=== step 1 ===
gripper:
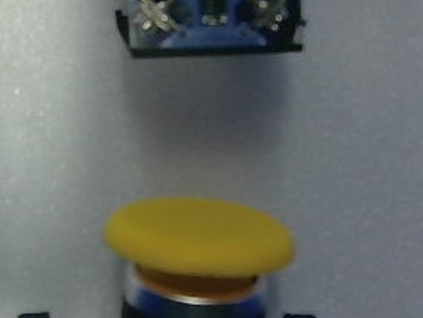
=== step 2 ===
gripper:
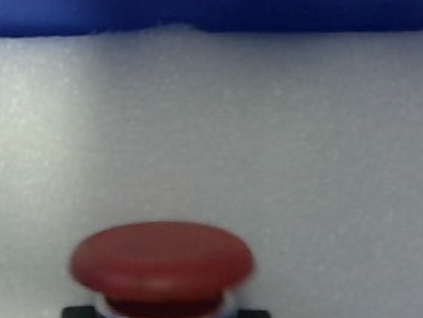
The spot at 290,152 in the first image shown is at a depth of 16.4 centimetres.
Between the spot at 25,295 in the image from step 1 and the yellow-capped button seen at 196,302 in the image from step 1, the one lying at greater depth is the spot at 25,295 in the image from step 1.
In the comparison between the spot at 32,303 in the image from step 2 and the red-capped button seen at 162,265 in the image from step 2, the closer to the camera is the red-capped button seen at 162,265 in the image from step 2.
